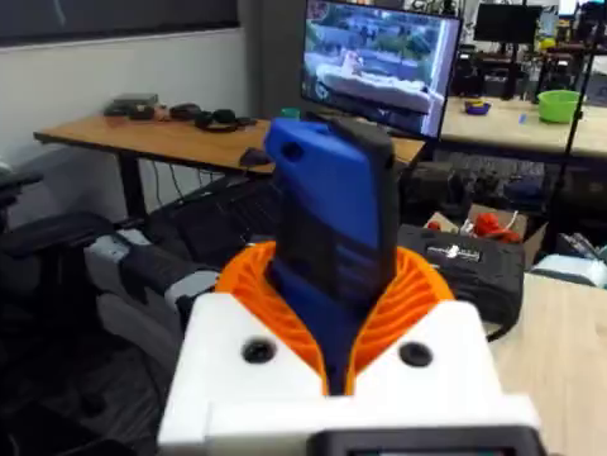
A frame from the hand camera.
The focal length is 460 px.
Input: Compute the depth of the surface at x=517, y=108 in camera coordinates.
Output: Depth: 2.63 metres.
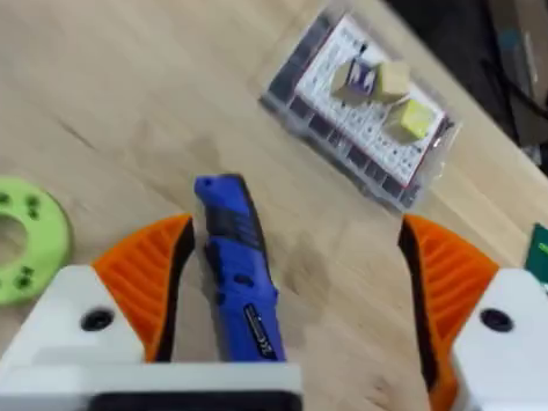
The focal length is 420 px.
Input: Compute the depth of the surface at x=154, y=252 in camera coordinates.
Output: Depth: 0.16 metres.
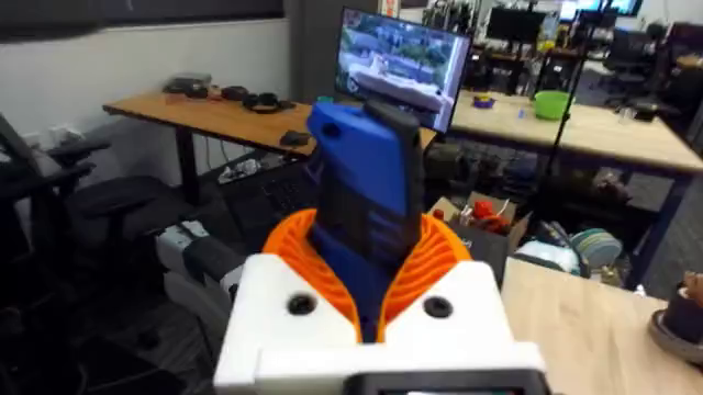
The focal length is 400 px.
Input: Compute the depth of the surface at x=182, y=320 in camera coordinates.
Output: Depth: 2.05 metres.
